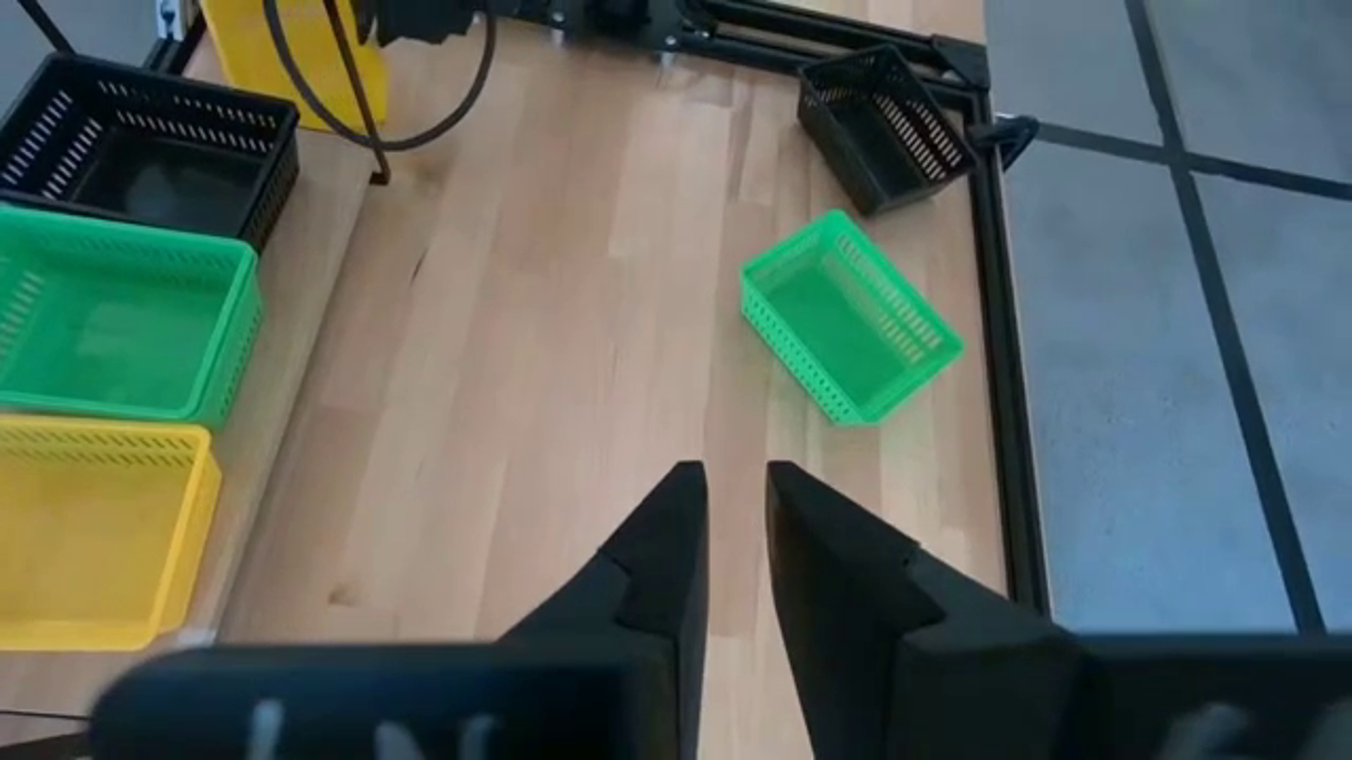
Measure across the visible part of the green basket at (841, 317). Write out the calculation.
Physical size ≈ 11.7 cm
Opposite edges: (787, 364), (897, 272)
Apparent size = √((897 − 787)² + (364 − 272)²) = 143 px
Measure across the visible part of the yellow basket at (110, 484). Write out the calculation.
Physical size ≈ 11.6 cm
Opposite edges: (110, 423), (110, 649)
Apparent size = 649 − 423 = 226 px
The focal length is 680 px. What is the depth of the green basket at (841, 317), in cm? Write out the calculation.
Depth = focal length × physical size / apparent size = 680 × 11.7 / 143 = 55.6 cm
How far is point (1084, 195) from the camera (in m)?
1.782
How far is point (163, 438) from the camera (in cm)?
36.5
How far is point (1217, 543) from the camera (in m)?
1.446
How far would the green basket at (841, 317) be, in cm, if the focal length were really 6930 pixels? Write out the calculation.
Depth = focal length × physical size / apparent size = 6930 × 11.7 / 143 = 567.0 cm
